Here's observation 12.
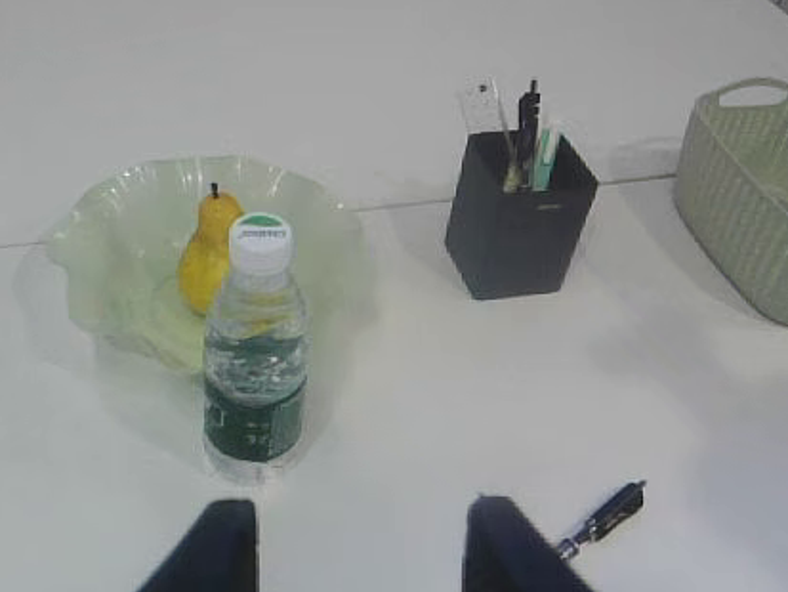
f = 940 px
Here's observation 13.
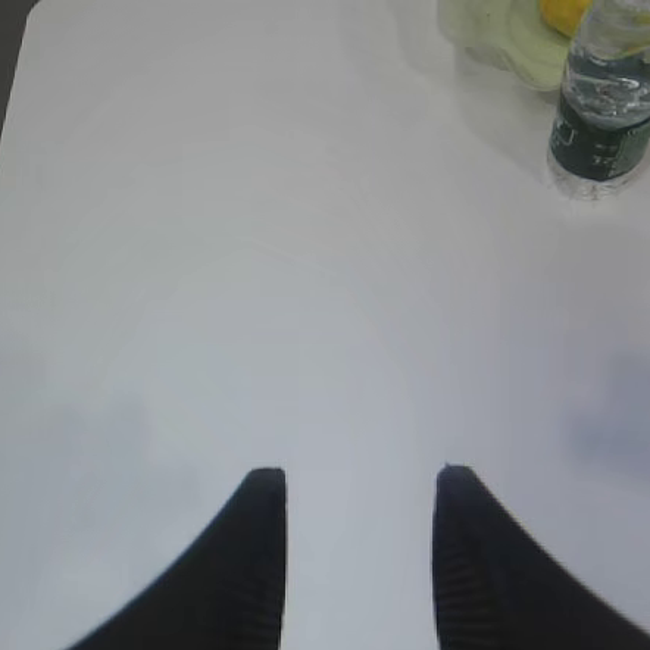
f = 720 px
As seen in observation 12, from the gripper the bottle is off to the left.
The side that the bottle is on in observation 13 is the right.
